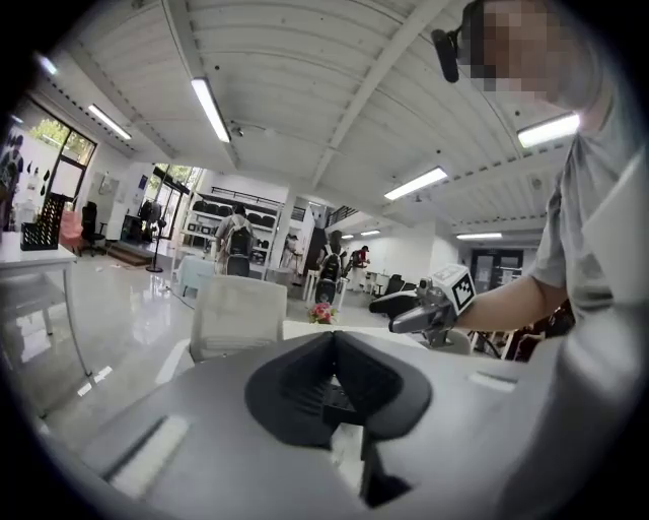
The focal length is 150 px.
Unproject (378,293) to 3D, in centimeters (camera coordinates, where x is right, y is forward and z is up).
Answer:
(161.9, 460.0, -108.2)

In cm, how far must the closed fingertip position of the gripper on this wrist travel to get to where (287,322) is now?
68.4

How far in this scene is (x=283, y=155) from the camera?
269.8cm

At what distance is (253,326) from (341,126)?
225.8 centimetres

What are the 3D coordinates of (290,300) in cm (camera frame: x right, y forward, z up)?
(-81.4, 327.3, -92.2)

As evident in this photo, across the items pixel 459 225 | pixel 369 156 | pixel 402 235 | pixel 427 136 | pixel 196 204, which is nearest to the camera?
pixel 427 136

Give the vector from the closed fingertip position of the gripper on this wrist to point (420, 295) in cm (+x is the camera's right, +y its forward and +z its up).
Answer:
(19.0, 18.2, -2.4)

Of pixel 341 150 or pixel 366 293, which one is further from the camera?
pixel 366 293

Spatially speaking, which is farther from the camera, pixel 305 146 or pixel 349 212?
pixel 349 212

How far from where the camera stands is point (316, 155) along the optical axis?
8.305 ft

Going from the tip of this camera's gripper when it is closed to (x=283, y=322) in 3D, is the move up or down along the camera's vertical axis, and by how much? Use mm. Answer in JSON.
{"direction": "down", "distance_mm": 259}

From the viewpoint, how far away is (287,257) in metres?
5.477

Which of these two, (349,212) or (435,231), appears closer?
(435,231)

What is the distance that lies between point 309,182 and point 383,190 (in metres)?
1.815

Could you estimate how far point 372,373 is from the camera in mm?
68

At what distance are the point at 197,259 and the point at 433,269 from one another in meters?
5.198

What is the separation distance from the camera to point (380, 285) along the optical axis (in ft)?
15.069

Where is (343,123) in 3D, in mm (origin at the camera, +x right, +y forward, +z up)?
(195, 1499, 1652)

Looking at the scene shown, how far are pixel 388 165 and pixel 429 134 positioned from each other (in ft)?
3.037

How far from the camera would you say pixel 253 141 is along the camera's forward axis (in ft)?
7.558

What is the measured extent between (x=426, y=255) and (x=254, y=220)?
439.3 centimetres

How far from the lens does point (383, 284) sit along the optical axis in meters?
4.554

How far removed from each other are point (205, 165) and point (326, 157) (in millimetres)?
3079

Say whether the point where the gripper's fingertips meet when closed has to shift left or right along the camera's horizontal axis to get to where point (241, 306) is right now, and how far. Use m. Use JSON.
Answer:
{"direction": "left", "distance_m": 0.450}

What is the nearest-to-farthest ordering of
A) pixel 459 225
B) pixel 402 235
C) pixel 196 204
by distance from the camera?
pixel 196 204
pixel 459 225
pixel 402 235

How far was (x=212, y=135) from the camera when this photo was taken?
2.047m

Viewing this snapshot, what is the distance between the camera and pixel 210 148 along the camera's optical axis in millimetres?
2466
